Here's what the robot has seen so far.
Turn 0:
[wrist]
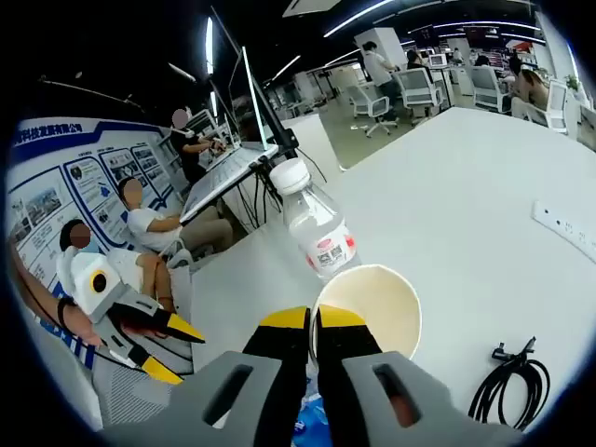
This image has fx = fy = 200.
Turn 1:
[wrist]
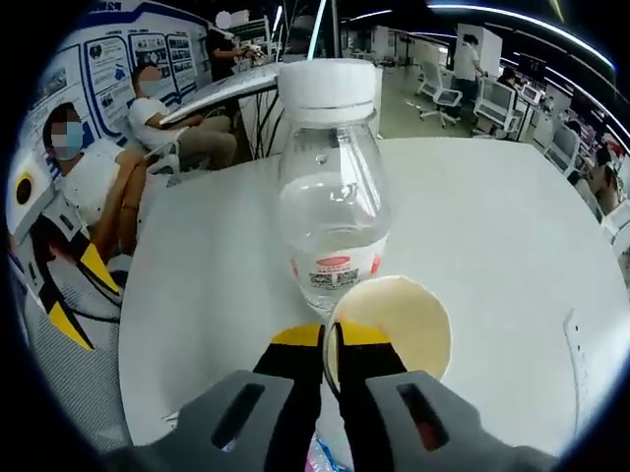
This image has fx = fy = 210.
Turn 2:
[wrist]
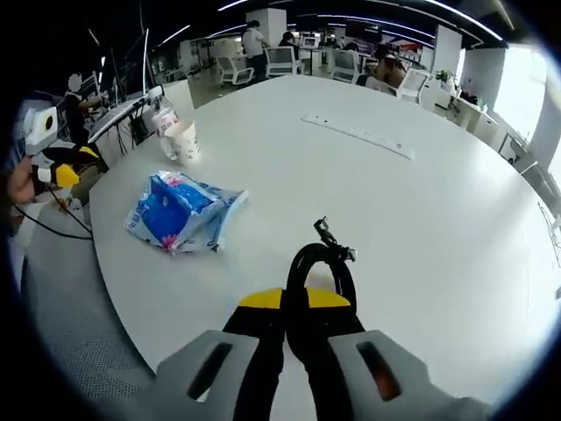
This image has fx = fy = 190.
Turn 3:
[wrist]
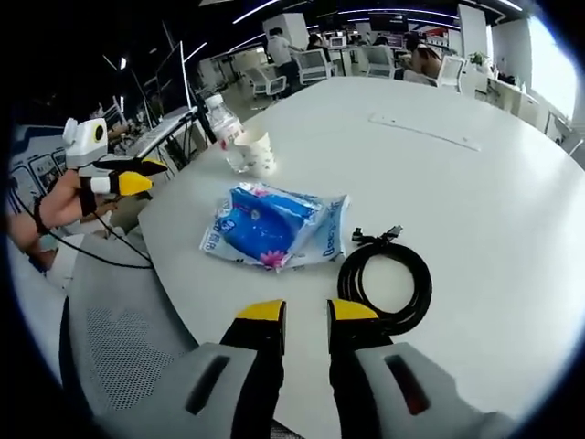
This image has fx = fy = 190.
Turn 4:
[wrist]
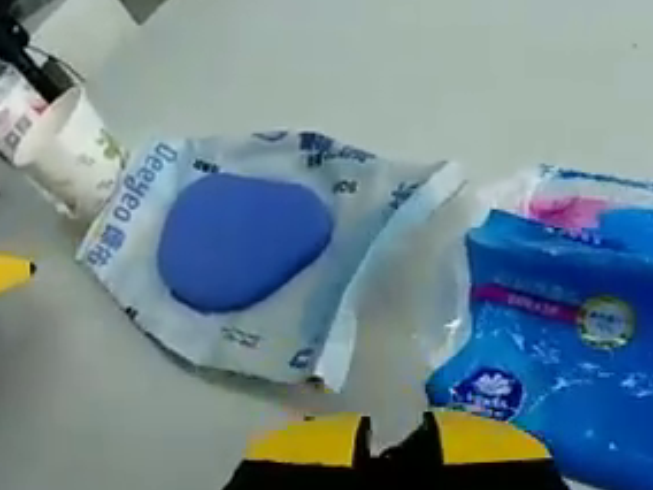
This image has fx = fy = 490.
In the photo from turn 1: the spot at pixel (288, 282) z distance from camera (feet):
0.6
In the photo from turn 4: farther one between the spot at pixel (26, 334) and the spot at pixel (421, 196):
spot at pixel (26, 334)
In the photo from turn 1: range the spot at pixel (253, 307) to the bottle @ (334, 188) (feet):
0.5
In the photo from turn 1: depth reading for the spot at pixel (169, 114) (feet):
0.7
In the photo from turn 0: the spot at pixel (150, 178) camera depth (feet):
9.0
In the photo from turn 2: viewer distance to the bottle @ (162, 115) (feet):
0.9
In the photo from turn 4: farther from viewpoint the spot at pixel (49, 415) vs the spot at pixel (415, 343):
spot at pixel (49, 415)
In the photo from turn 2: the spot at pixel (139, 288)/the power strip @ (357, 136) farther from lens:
power strip @ (357, 136)
